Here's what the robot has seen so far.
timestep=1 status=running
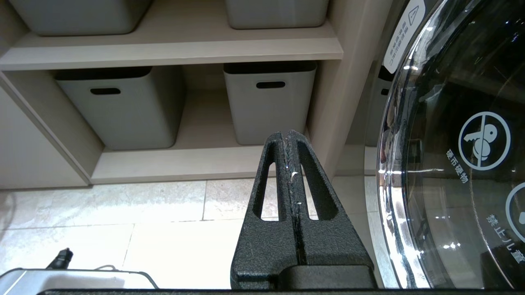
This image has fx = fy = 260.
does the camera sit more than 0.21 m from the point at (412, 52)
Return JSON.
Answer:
{"answer": true}
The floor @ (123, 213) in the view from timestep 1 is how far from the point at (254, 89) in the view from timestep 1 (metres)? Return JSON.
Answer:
{"answer_m": 0.527}
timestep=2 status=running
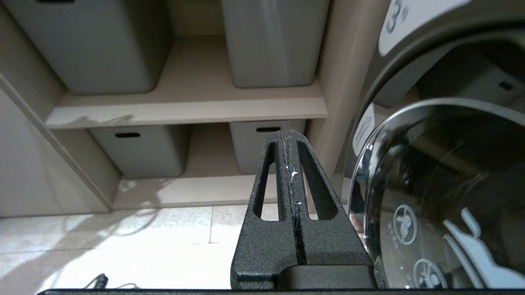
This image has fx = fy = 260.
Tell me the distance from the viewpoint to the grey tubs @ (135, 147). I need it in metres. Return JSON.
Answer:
{"answer_m": 0.845}
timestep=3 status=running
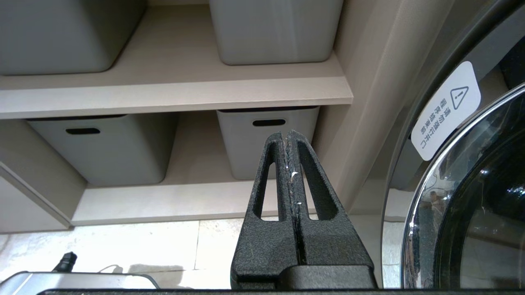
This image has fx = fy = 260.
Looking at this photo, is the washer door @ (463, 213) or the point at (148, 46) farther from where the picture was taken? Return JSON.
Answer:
{"answer": "point at (148, 46)"}
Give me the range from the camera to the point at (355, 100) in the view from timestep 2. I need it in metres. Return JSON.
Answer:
{"answer_m": 0.546}
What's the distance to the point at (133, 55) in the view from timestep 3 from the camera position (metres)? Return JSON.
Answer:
{"answer_m": 0.555}
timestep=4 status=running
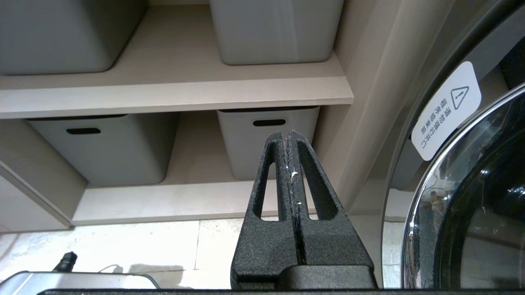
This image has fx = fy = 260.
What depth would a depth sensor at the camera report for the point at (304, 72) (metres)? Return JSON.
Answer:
{"answer_m": 0.503}
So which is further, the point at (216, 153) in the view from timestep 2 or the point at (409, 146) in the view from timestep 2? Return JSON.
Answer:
{"answer": "point at (216, 153) in the view from timestep 2"}
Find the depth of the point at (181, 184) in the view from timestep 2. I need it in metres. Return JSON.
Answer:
{"answer_m": 0.983}
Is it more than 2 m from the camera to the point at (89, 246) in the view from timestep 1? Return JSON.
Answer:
{"answer": false}
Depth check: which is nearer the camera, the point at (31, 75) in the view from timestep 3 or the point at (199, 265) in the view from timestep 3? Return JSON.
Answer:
{"answer": "point at (31, 75) in the view from timestep 3"}
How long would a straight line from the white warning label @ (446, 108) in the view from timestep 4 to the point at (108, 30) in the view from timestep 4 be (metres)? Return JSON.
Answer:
{"answer_m": 0.577}
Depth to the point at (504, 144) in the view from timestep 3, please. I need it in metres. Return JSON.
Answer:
{"answer_m": 0.181}
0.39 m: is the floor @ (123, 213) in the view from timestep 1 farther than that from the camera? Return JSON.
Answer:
{"answer": true}
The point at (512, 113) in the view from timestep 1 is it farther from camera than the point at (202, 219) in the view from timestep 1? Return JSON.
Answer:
{"answer": false}
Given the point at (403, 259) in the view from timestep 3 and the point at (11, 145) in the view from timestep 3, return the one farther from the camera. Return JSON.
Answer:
{"answer": "point at (11, 145) in the view from timestep 3"}
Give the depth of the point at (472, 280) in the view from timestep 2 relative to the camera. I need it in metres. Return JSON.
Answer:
{"answer_m": 0.244}
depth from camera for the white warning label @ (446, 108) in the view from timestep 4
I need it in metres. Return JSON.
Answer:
{"answer_m": 0.219}
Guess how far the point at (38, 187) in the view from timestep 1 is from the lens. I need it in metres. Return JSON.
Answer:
{"answer_m": 0.796}
